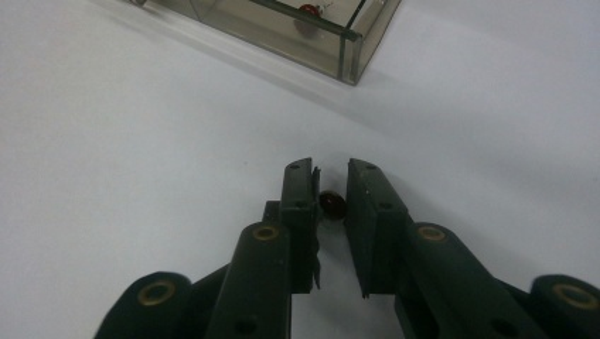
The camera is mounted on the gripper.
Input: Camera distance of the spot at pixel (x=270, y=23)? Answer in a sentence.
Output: The distance from the camera to the spot at pixel (x=270, y=23) comes out to 4.5 inches.
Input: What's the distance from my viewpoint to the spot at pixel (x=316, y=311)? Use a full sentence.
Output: From the viewpoint of this photo, the spot at pixel (x=316, y=311) is 4.0 inches away.
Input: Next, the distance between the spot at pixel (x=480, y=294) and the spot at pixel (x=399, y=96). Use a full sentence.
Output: The distance of the spot at pixel (x=480, y=294) from the spot at pixel (x=399, y=96) is about 3.5 inches.
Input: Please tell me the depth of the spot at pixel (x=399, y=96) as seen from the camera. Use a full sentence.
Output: Judging by eye, the spot at pixel (x=399, y=96) is 4.9 inches from the camera.
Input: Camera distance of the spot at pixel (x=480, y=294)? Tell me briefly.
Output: The spot at pixel (x=480, y=294) sits 2.0 inches from the camera.
